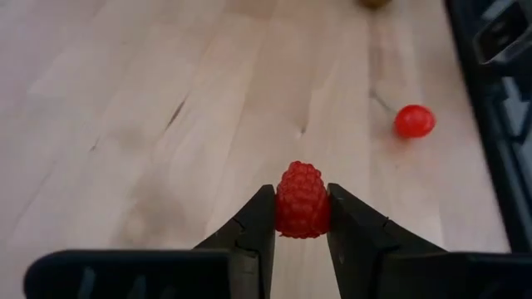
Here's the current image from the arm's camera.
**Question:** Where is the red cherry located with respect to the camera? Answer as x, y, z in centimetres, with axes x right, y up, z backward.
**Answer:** (10.1, 2.0, -18.6)

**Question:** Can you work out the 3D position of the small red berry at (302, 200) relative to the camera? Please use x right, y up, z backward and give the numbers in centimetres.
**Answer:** (1.1, -1.6, -9.0)

